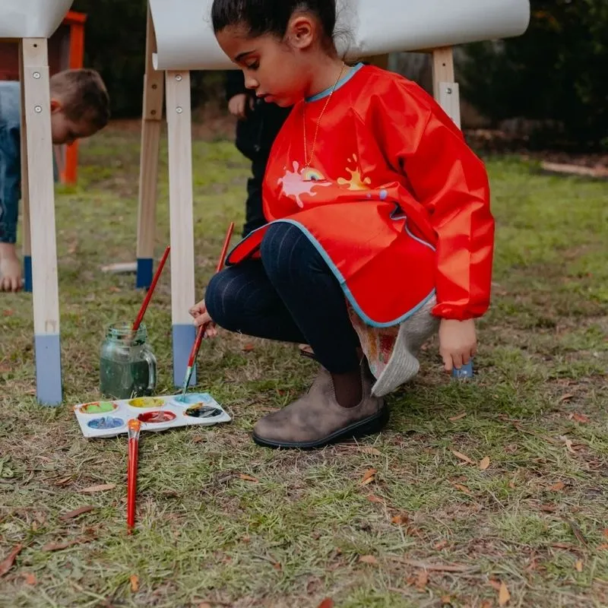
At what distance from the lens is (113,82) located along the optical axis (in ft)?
30.8

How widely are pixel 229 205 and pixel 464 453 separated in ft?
11.5

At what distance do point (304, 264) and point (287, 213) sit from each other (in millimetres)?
220

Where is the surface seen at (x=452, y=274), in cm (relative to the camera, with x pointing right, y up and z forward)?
(30, 6, 164)

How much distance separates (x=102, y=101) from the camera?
321 cm

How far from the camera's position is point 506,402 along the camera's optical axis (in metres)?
2.04

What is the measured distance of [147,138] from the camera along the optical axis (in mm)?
2803

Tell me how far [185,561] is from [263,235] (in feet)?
2.45

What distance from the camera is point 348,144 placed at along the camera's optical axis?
1.75 meters

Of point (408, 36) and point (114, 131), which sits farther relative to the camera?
point (114, 131)

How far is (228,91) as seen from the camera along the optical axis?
8.80 ft

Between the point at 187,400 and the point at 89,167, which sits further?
the point at 89,167

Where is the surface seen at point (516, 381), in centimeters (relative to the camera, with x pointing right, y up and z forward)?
(57, -21, 219)

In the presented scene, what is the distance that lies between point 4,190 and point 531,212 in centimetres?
308

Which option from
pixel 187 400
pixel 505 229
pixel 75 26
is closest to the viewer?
pixel 187 400

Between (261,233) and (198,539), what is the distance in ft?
2.29

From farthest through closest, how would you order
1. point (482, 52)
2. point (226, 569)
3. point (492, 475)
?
point (482, 52) > point (492, 475) > point (226, 569)

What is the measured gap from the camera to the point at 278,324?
6.30 feet

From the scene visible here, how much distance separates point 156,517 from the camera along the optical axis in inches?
57.6

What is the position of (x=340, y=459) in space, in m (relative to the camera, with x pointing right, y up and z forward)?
(0.08, -0.33, 1.73)

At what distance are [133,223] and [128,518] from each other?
10.5 ft

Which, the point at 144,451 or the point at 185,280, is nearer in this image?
the point at 144,451

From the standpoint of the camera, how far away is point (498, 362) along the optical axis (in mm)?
2328
